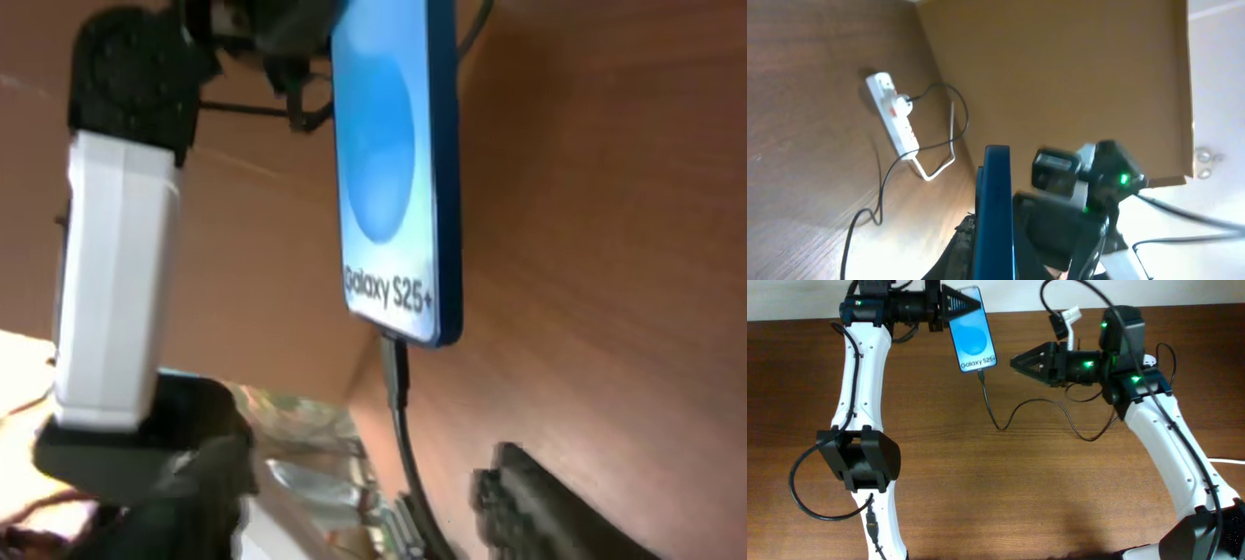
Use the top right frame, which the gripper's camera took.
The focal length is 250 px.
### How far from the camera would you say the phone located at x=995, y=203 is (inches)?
Estimated at 3.5in.

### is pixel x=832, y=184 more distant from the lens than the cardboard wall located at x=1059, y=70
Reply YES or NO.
NO.

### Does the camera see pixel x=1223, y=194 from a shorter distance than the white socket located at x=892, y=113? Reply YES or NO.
NO.

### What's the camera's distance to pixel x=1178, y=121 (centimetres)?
Somewhere near 81.8cm.

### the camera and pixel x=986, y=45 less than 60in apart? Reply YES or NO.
YES.

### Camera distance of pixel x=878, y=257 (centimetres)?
Approximately 47.8cm.

